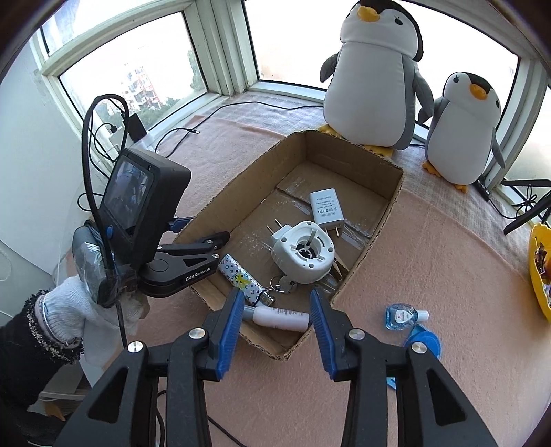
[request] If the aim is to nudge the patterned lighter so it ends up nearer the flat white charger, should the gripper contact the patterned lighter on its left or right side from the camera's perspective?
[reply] Left.
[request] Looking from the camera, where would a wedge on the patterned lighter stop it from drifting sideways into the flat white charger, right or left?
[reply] Right.
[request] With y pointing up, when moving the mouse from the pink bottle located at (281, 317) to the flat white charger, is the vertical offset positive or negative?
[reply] Positive.
